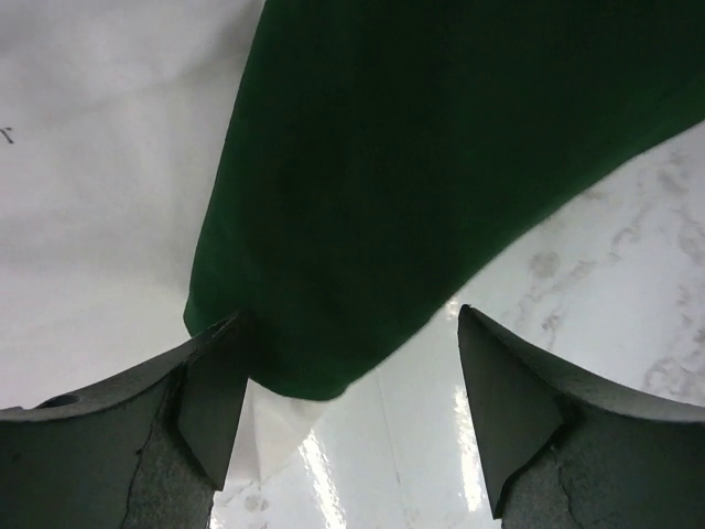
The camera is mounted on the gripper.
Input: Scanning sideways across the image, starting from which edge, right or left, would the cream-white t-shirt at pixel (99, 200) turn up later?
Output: Right.
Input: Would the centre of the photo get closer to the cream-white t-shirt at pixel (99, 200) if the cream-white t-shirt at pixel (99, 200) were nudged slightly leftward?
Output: No.
